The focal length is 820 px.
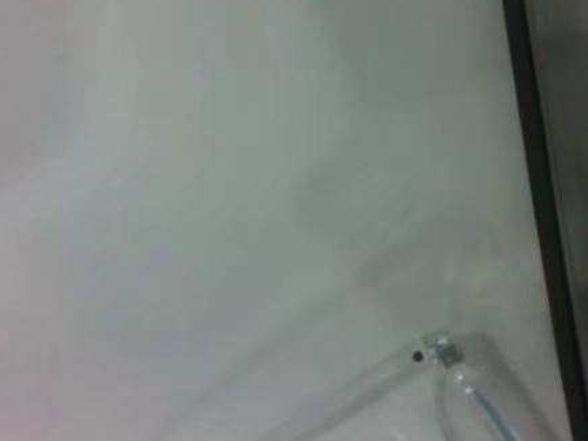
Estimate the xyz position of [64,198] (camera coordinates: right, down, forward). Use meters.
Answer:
(-0.061, -0.006, 0.226)

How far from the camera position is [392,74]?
22.8cm

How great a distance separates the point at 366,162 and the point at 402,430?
71 millimetres

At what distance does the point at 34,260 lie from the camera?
8.75 inches

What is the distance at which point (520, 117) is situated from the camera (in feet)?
0.734

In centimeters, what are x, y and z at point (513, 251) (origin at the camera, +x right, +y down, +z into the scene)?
(5.9, 0.8, 21.7)

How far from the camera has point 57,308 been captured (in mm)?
219

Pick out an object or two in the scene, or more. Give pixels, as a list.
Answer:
- glasses [437,351]

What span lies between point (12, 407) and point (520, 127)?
0.497 ft

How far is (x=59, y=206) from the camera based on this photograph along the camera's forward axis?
0.739ft

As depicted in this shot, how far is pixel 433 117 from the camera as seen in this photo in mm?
224

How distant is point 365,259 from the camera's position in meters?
0.218

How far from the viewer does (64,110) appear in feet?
0.761

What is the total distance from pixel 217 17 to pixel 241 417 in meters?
0.111

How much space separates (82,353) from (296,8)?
11.1cm
